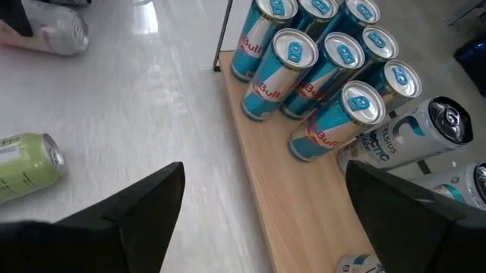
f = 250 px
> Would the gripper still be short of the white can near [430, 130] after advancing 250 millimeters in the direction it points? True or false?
false
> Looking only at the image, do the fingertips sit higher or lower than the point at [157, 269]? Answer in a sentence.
In the image, the fingertips appear higher than the point at [157, 269].
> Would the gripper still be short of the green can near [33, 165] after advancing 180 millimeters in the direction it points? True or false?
false
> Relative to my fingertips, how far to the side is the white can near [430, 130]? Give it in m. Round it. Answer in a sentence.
The left-right offset of the white can near [430, 130] with respect to the end effector is 0.18 meters to the right.
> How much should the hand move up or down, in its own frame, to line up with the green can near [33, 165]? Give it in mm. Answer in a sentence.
The TCP, moving up or down in the end effector's frame to center on the green can near [33, 165], needs to go 64 millimeters down.
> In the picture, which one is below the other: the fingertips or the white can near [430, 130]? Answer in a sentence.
In the picture, the fingertips are below the white can near [430, 130].
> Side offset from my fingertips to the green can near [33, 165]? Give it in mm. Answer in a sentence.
I need to move sideways to line up with the green can near [33, 165], and the move is 231 millimeters to the left.
